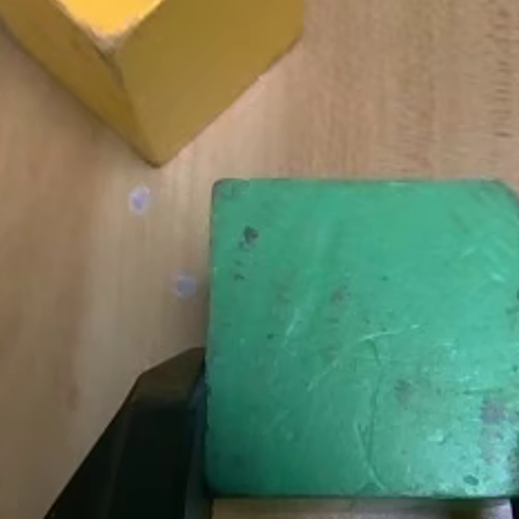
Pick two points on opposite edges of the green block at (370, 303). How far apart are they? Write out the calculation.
True span ≈ 3.7 cm
Edge pixels: (370, 181), (370, 495)
Span in the image = 495 − 181 = 314 px
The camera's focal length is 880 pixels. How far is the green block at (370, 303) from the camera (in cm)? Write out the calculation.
Distance from the camera = focal length × true span ÷ span in the image = 880 × 3.7 ÷ 314 = 10.4 cm
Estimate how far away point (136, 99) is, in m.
0.13
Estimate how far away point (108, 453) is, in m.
0.09
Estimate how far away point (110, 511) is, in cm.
8.4
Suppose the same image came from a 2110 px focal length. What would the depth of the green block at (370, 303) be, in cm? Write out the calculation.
Distance from the camera = focal length × true span ÷ span in the image = 2110 × 3.7 ÷ 314 = 24.9 cm
